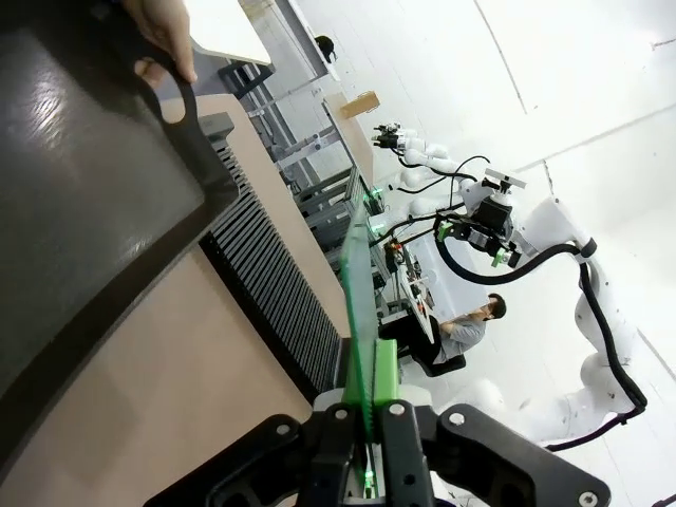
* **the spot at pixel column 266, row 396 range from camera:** 0.45 meters.
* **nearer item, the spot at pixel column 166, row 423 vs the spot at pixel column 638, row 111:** The spot at pixel column 166, row 423.
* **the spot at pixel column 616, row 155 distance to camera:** 3.63 meters.
